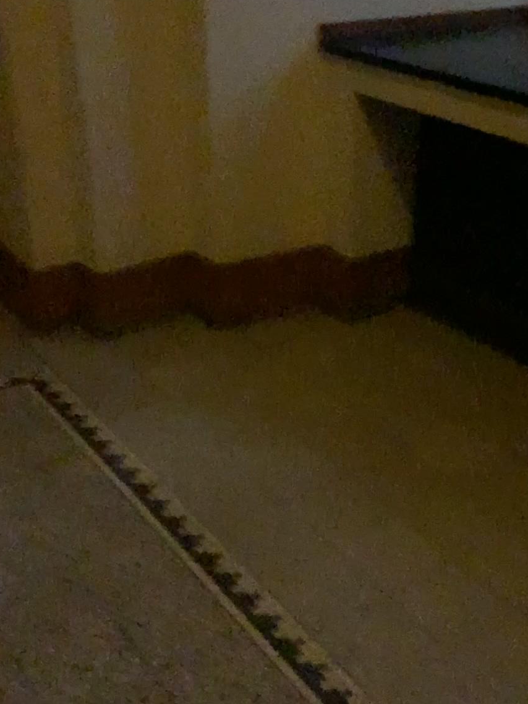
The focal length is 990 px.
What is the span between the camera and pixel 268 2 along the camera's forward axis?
296 cm

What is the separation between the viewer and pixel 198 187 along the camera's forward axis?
3.22m

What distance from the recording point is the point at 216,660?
1.99 metres

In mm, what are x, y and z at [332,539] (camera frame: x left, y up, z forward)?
(-160, -430, 2305)

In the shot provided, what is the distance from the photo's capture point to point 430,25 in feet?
10.5

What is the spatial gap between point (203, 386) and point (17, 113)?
1.01 m

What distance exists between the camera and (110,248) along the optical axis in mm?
3207

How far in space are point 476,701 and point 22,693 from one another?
85cm

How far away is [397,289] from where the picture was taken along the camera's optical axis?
3.35 m

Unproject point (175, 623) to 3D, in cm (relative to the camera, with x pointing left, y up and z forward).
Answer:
(18, -55, 209)

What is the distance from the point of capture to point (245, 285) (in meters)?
3.32

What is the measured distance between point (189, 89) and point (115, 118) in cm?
25

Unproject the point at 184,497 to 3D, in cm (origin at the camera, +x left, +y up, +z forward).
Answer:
(19, -35, 247)

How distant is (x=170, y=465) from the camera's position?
8.51 ft

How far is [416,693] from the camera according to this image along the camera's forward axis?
1.90 meters
